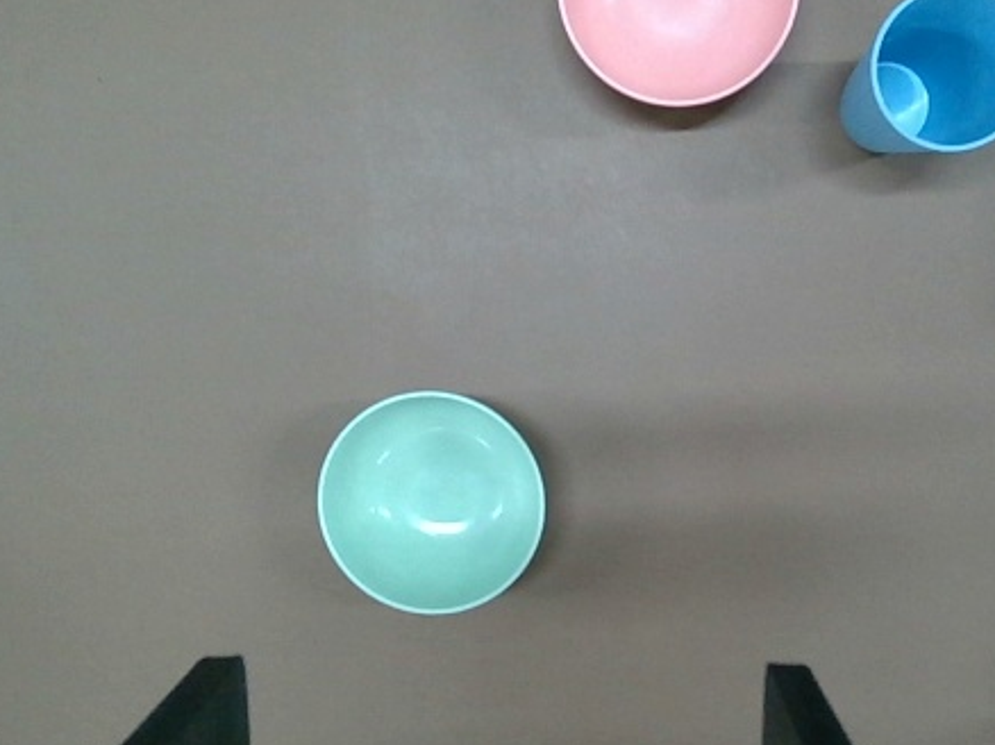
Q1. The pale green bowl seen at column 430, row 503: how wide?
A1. 5.5in or so.

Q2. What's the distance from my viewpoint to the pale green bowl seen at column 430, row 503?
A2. Its depth is about 22.6in.

